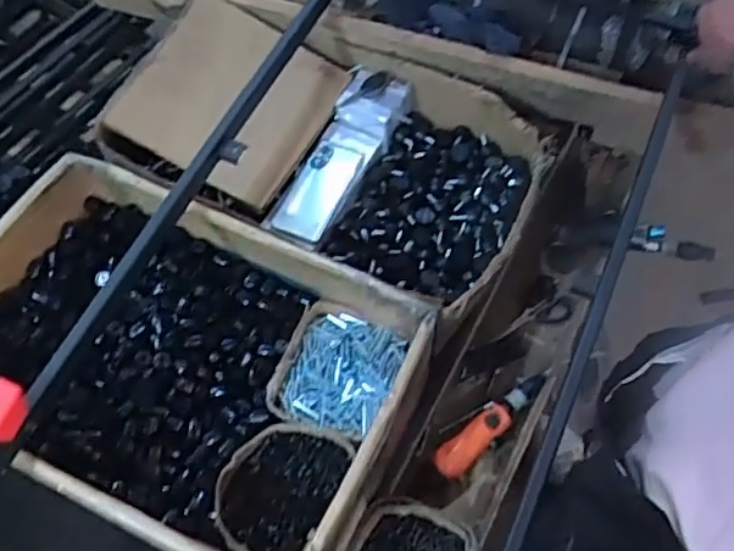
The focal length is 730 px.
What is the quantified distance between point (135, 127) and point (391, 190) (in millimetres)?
431

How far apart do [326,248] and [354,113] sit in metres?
0.20

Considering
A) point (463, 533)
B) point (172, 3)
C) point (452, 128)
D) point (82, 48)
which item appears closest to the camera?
point (463, 533)

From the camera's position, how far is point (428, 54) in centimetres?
99.5

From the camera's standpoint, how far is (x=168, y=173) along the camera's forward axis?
3.322ft

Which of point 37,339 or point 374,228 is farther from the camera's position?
point 374,228

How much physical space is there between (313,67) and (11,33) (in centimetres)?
163.6

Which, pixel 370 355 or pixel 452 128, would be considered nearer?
pixel 370 355

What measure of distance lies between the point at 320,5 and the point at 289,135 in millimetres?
185

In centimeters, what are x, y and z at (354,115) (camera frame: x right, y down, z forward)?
(-1.8, -22.7, 103.5)

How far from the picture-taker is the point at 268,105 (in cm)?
93.5

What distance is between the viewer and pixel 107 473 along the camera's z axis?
2.805 ft

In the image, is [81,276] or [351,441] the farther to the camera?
[81,276]

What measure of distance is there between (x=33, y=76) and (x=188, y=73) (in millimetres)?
981

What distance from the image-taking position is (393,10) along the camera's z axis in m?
1.01

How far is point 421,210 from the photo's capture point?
100.9cm

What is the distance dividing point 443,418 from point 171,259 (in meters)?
0.41

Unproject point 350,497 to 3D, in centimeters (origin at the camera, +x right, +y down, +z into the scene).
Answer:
(-1.6, 22.1, 72.5)

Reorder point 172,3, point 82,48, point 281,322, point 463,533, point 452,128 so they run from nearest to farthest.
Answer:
point 463,533
point 281,322
point 452,128
point 172,3
point 82,48

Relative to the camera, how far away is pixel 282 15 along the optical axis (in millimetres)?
1109

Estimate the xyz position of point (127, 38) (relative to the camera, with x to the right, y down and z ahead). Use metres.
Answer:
(-0.597, -0.591, 1.820)

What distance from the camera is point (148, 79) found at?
1076 mm

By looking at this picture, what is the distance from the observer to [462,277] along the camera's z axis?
96.8cm
